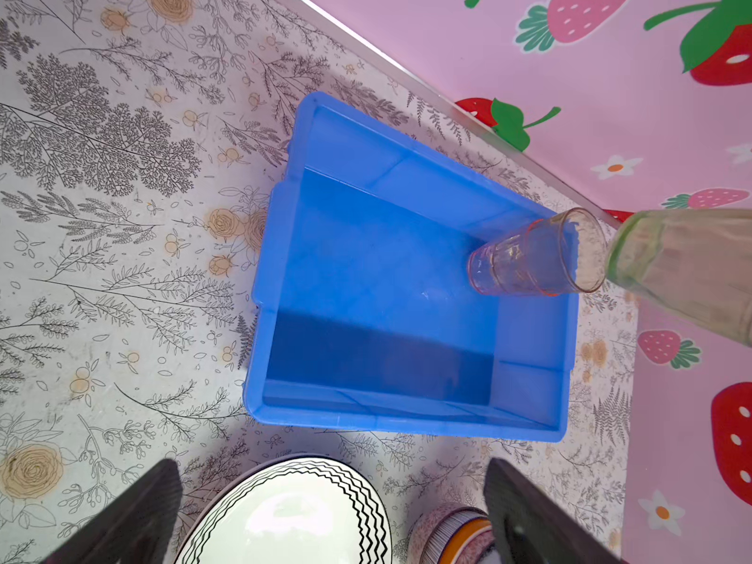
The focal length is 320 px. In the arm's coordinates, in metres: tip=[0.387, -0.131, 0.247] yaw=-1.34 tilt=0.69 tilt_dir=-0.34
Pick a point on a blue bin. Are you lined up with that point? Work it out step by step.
Blue bin: at (383, 347)
Spot straight below the gripper: (249, 392)
Gap right in the picture ≈ 0.170 m
Gap up in the picture ≈ 0.021 m
Picture right, in the arm's axes = (cos(yaw), sin(yaw)) = (cos(-1.34), sin(-1.34)) = (0.229, -0.973)
Picture up, in the arm's axes = (-sin(yaw), cos(yaw)) = (0.973, 0.229)
Move = gap right * picture right + gap up * picture up = 0.170 * (0.229, -0.973) + 0.021 * (0.973, 0.229) = (0.059, -0.161) m
New position = tip + move = (0.387, -0.131) + (0.059, -0.161) = (0.446, -0.292) m
Distance to move = sqrt(0.059^2 + (-0.161)^2) = 0.171 m
Lined up (within 0.02 m)? 0.171 >= 0.02, so no
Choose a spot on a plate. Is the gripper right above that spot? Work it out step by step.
Plate: at (302, 512)
Spot straight below the gripper: (249, 392)
Gap right in the picture ≈ 0.069 m
Gap up in the picture ≈ -0.128 m
Picture right, in the arm's axes = (cos(yaw), sin(yaw)) = (cos(-1.34), sin(-1.34)) = (0.229, -0.973)
Picture up, in the arm's axes = (-sin(yaw), cos(yaw)) = (0.973, 0.229)
Move = gap right * picture right + gap up * picture up = 0.069 * (0.229, -0.973) + (-0.128) * (0.973, 0.229) = (-0.109, -0.096) m
New position = tip + move = (0.387, -0.131) + (-0.109, -0.096) = (0.278, -0.227) m
Distance to move = sqrt((-0.109)^2 + (-0.096)^2) = 0.145 m
Lined up (within 0.02 m)? 0.145 >= 0.02, so no
